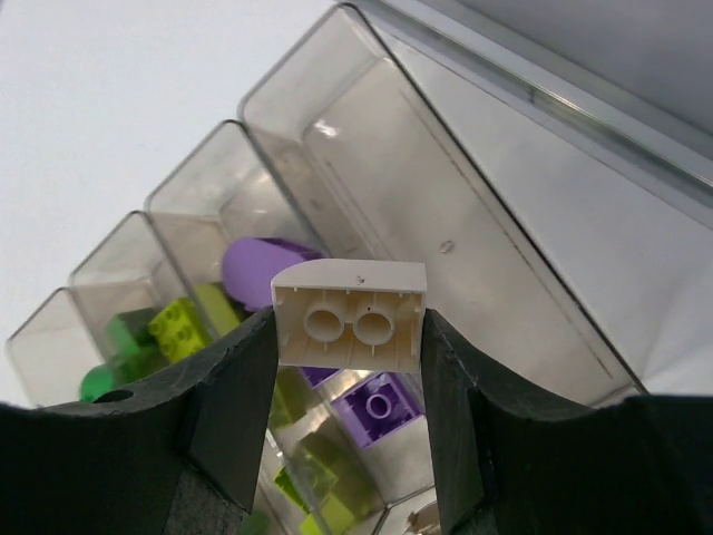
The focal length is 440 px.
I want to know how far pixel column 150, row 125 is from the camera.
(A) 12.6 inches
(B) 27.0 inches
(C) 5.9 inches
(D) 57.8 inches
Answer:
A
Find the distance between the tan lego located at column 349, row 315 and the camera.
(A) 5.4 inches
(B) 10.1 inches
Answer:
A
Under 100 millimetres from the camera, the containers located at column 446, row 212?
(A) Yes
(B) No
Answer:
B
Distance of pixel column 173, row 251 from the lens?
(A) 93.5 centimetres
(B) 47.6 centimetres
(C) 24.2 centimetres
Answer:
C
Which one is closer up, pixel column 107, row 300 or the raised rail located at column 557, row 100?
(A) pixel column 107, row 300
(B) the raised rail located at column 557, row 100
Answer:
B
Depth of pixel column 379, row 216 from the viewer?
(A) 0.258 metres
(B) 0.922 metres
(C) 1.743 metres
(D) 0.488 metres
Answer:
A
